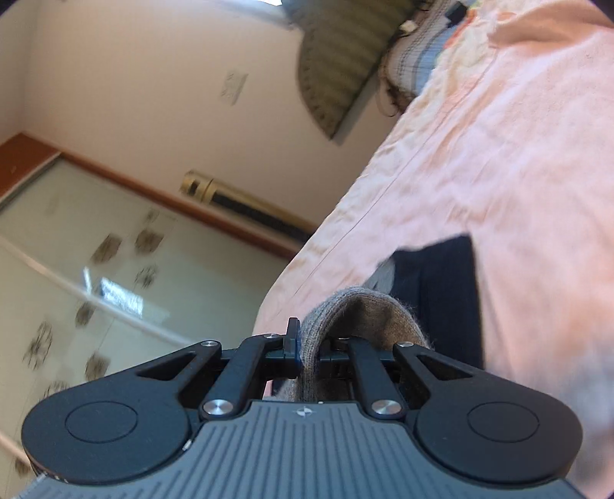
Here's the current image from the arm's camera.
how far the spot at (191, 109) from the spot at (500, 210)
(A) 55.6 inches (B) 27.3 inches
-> A
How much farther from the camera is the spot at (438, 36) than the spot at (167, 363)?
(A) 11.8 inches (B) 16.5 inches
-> B
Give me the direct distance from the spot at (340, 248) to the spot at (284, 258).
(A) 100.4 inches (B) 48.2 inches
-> B
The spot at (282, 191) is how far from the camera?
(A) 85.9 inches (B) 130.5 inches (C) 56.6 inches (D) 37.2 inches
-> C
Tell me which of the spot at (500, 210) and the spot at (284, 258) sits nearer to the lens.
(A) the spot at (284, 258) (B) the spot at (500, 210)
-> B
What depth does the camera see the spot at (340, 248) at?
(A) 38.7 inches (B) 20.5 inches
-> B
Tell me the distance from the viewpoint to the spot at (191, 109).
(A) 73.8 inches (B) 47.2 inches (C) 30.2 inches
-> B
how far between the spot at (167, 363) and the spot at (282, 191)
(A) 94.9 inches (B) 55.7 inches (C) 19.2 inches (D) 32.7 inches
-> B
